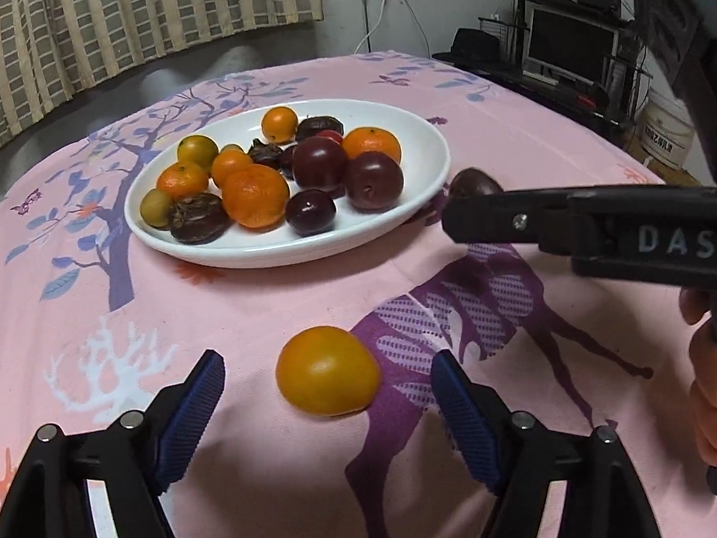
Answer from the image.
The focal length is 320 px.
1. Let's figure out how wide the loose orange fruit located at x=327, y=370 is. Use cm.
4.0 centimetres
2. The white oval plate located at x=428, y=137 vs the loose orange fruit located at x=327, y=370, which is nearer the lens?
The loose orange fruit
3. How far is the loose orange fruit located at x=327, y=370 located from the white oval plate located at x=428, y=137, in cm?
21.1 centimetres
